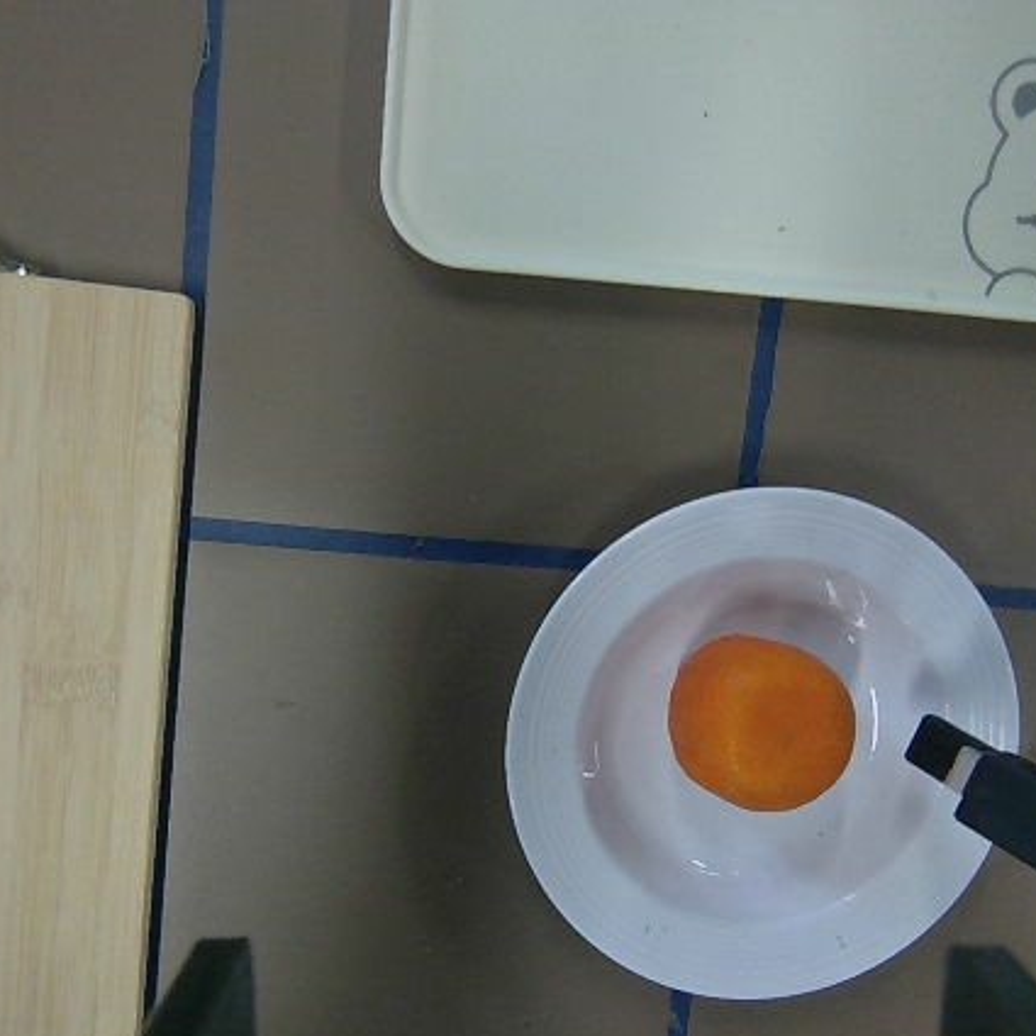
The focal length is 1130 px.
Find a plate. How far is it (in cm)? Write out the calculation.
Pixel: (720, 900)
Endpoints: (692, 990), (825, 493)
Size in pixels = √((825 − 692)² + (990 − 493)²) = 514 px
Physical size ≈ 22.2 cm
Distance from the camera = focal length × physical size ÷ size in pixels = 1130 × 22.2 ÷ 514 = 48.8 cm
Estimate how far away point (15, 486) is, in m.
0.45
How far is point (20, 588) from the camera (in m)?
0.46
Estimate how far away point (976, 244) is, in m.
0.49
